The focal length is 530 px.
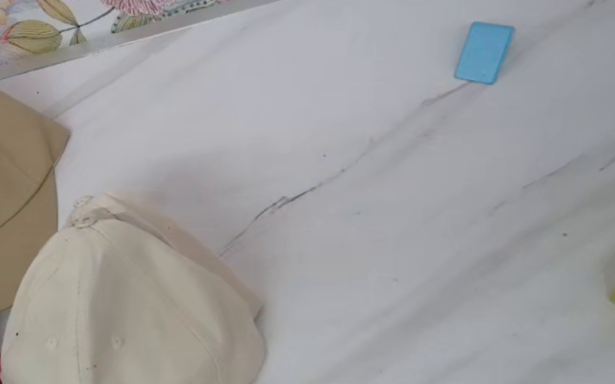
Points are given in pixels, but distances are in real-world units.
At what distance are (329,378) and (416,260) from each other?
101 mm

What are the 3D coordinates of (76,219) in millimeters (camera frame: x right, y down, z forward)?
(-145, 14, 308)

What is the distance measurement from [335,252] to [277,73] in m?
0.180

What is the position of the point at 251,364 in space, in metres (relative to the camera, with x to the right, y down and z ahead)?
(-0.038, 0.107, 0.346)

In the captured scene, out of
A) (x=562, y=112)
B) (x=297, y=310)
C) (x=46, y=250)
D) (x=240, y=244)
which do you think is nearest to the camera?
(x=46, y=250)

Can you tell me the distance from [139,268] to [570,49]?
37.3 centimetres

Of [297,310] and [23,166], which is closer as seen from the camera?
[297,310]

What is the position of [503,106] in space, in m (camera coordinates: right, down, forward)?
(0.138, -0.057, 0.468)

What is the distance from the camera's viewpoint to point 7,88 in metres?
0.540

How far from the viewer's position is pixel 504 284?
39.5cm

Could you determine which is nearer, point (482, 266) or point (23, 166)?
point (482, 266)

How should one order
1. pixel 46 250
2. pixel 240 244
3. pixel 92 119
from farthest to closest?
1. pixel 92 119
2. pixel 240 244
3. pixel 46 250

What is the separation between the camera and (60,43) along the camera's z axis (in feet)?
1.927

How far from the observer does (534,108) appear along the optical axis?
1.524ft

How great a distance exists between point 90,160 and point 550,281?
0.375m

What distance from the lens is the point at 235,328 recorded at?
1.080 feet

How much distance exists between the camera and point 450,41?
19.98 inches

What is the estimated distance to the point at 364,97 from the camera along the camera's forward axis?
48.6 cm

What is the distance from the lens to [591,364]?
367mm

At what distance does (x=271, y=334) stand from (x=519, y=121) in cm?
23.7

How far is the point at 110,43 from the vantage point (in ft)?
1.878

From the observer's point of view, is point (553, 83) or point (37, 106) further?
point (37, 106)

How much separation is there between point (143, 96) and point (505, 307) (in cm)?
35.0
